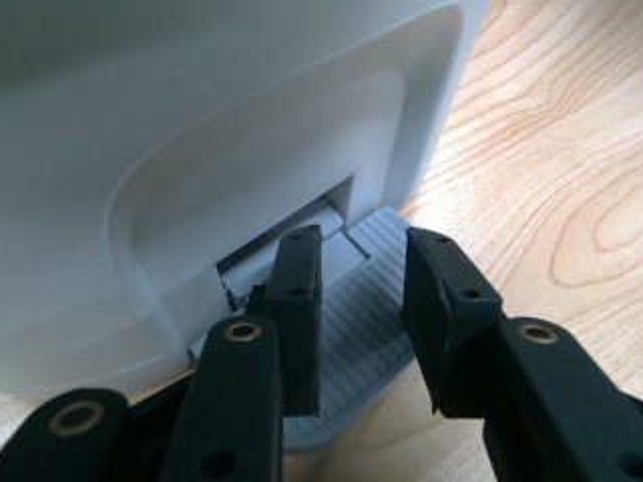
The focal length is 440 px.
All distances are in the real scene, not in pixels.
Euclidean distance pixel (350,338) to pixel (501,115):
4.8 inches
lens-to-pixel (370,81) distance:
2.6 inches
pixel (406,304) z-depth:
3.8 inches
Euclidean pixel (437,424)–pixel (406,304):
1.3 inches
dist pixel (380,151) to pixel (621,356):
3.5 inches
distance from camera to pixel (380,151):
3.6 inches
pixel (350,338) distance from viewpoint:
3.8 inches
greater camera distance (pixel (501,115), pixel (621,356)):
Pixel (501,115)
